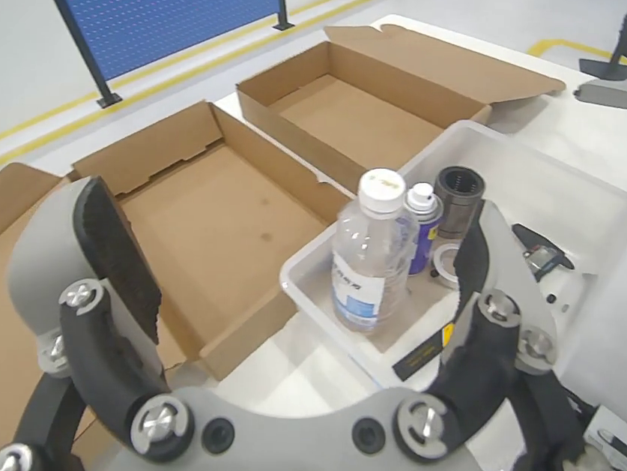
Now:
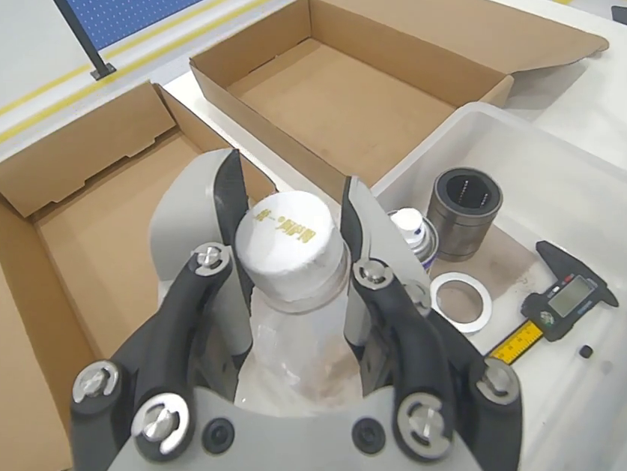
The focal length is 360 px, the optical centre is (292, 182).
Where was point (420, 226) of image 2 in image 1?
[431, 195]
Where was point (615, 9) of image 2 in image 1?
[582, 61]
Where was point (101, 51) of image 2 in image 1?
[109, 81]
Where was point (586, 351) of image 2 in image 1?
[551, 298]
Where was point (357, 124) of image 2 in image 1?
[370, 141]
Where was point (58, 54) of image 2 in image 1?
[68, 81]
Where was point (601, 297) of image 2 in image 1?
[560, 261]
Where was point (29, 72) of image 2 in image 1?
[39, 97]
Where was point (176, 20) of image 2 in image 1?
[181, 56]
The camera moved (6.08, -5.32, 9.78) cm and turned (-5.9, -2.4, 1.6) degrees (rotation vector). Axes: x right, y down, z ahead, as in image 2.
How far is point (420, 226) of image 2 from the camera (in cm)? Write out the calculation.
In image 1: (431, 195)
Lens distortion: small
Without the rotation = (431, 195) rotated by (5.9, 2.4, -1.6) degrees = (449, 154)
Parallax in y = 154 - 226 = -72 px
Pixels from centre = 154 - 182 = -28 px
Depth = (focal length * move down - pixels from centre * move ahead) / parallax = (360 * (-5.32) - (-28) * 9.78) / (-72) = (-1915.2 - (-273.84)) / (-72) = -1641.36 / (-72) = 22.8 cm
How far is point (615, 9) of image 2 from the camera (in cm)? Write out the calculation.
In image 1: (582, 61)
Lens distortion: too large to triangulate
Depth ≈ 180.4 cm
